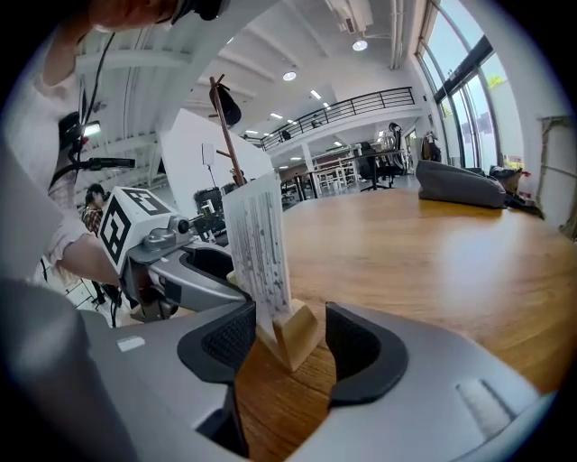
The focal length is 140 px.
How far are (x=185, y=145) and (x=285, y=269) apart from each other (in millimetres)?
3483

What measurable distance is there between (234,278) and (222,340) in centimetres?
6.6

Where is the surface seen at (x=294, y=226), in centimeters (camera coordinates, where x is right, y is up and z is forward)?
(2.1, 3.2, 44.2)

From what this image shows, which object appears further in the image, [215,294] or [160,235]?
[160,235]

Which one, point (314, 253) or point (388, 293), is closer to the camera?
point (388, 293)

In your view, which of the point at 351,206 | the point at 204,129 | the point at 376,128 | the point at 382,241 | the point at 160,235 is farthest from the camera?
the point at 376,128

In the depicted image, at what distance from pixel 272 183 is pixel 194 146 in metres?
3.61

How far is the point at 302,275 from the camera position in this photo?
0.21 meters

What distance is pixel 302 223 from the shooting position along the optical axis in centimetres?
44.7

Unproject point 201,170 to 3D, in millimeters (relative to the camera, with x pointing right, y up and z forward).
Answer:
(-1879, 1435, 2535)

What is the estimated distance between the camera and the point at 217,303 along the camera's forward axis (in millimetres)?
92

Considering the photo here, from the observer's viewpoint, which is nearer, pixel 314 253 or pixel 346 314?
pixel 346 314

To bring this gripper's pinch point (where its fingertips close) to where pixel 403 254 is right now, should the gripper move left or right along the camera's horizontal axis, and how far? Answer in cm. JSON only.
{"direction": "right", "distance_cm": 18.3}

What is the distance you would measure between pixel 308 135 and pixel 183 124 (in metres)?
4.26

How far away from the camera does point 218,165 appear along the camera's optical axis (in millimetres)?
3001

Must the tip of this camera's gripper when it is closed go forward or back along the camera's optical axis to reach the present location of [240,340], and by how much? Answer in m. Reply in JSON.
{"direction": "back", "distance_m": 0.031}

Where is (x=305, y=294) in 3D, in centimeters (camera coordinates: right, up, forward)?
(2.2, -7.6, 16.9)

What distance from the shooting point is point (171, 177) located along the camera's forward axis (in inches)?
76.21

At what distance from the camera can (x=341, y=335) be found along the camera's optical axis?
0.07m

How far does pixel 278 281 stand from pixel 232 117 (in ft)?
3.32

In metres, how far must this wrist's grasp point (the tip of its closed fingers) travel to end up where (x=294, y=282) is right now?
0.09

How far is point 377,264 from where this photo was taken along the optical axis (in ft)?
0.58

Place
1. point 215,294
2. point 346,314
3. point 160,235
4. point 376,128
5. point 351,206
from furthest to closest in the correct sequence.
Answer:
point 376,128, point 351,206, point 160,235, point 215,294, point 346,314

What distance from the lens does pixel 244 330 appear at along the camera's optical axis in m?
0.08

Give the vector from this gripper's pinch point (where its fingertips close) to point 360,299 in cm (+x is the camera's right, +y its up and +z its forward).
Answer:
(8.8, -1.8, 2.9)

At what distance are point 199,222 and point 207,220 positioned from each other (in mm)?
83

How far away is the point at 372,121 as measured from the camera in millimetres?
3542
